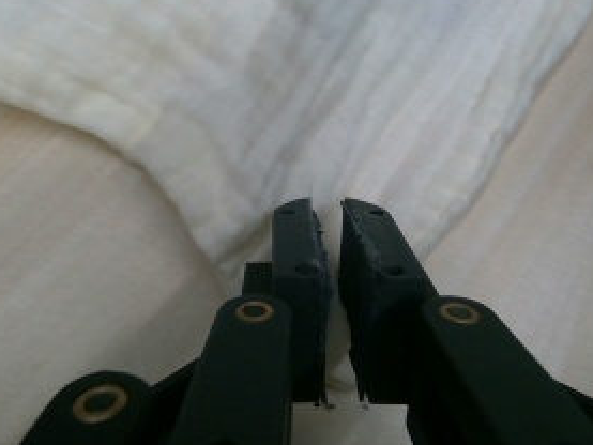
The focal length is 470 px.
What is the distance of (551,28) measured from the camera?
143 mm

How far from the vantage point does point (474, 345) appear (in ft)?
0.209

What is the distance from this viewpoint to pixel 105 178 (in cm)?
11.7

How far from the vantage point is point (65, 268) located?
0.362ft

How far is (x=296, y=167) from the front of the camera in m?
0.122

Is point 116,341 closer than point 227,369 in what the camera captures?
No

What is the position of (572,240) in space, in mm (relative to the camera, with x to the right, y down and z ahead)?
(74, 5, 125)

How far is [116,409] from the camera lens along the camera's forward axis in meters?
0.056

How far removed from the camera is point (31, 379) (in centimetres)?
10.3

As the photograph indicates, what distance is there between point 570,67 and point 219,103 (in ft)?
0.347

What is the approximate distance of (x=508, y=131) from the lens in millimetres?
132

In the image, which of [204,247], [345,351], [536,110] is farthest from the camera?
[536,110]

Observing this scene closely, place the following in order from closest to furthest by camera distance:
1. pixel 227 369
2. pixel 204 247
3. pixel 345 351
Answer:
pixel 227 369
pixel 345 351
pixel 204 247

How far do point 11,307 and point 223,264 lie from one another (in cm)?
5.0

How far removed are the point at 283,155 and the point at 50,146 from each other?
6.0 cm

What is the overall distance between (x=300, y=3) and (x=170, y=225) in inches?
3.03

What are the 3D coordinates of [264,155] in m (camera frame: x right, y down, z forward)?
(-0.009, -0.018, 0.123)

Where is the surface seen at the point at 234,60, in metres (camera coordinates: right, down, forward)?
(-0.018, -0.046, 0.129)

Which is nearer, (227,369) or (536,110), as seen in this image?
(227,369)

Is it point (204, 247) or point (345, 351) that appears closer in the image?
point (345, 351)

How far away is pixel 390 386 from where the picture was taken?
79mm

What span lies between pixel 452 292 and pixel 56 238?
99 mm
